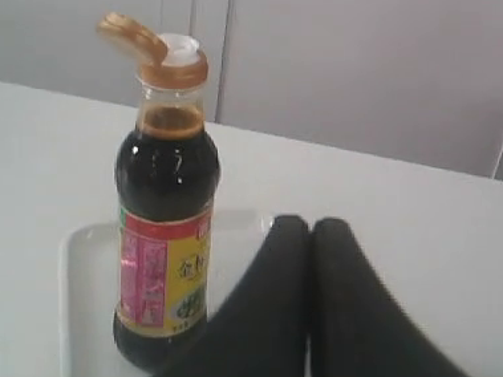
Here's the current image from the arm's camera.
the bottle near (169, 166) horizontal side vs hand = Left.
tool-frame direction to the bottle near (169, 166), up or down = Down.
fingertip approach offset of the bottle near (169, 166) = 251 millimetres.
